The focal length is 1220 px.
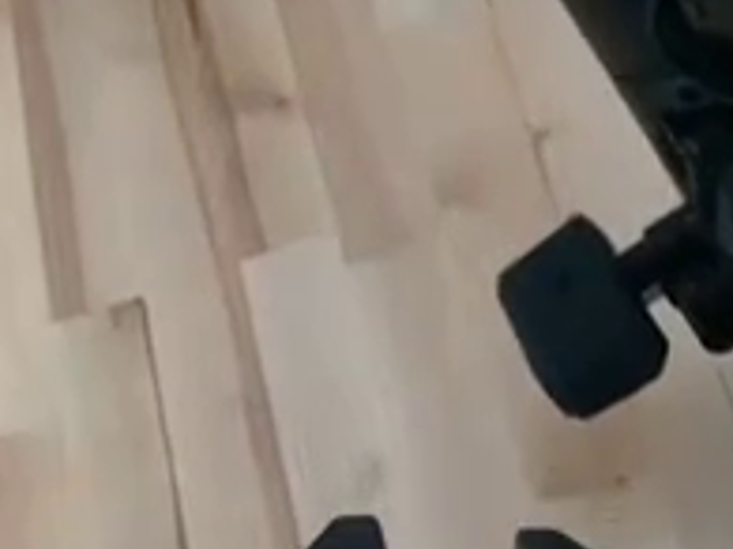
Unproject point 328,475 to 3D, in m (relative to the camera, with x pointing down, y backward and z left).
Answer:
(0.077, -0.462, 0.015)

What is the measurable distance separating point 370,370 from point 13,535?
0.518ft

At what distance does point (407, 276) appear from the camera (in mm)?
497

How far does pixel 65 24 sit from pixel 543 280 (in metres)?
0.332

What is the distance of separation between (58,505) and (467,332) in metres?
0.178

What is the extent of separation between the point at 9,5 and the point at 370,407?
30.5 centimetres

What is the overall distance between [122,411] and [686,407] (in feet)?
0.733

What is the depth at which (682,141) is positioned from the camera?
32.3cm

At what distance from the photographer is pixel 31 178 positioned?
568 millimetres

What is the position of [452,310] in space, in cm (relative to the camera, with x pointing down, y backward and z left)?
(1.5, -48.5, -3.4)

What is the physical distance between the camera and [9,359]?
52.1 centimetres

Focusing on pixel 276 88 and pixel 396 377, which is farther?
pixel 276 88

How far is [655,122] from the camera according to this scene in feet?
1.082

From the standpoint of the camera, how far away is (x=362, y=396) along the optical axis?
0.475 meters

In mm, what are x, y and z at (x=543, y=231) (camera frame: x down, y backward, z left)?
(-16, -492, -70)

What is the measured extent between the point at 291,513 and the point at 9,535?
11.8cm

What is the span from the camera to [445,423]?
0.462 metres

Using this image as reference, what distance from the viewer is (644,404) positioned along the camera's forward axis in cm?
44.8

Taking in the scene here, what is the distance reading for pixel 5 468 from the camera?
1.626ft
